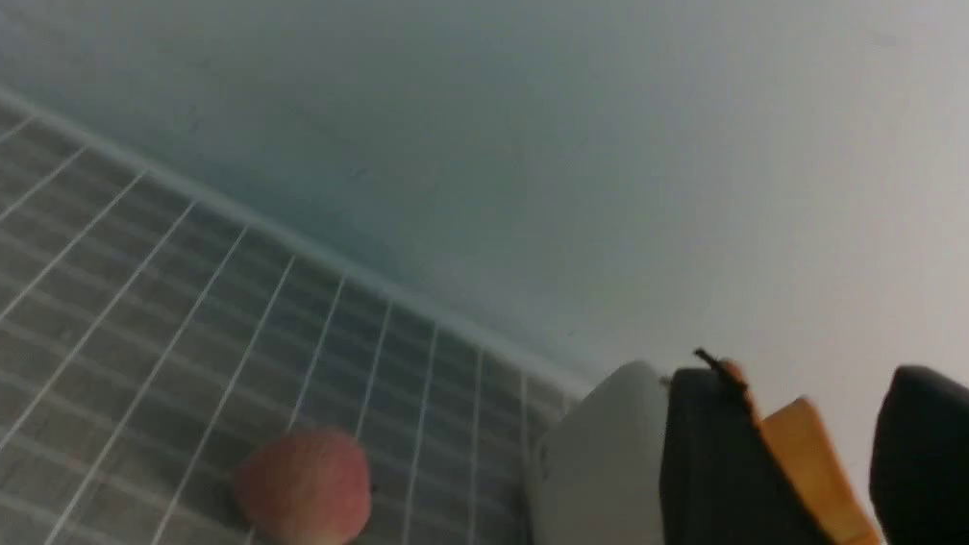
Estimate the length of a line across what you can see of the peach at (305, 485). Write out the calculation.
Actual size ~ 7.6 cm
Edge pixels: (235, 485), (370, 485)
Size in the image = 370 - 235 = 135 px
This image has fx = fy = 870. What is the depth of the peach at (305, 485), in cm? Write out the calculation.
Depth = focal length * actual size / size in the image = 870 * 7.6 / 135 = 49.0 cm
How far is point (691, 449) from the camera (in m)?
0.092
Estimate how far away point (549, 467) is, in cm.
60.9
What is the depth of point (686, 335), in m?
0.771
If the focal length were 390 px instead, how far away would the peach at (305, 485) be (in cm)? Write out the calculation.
Depth = focal length * actual size / size in the image = 390 * 7.6 / 135 = 22.0 cm
